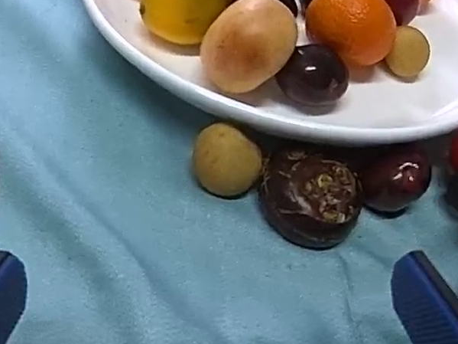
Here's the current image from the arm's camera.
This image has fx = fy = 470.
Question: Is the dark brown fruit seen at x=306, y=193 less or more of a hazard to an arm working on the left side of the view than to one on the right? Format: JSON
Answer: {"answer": "less"}

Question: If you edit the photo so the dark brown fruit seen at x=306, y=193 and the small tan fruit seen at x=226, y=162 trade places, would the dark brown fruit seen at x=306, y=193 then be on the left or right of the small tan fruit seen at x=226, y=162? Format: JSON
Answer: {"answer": "left"}

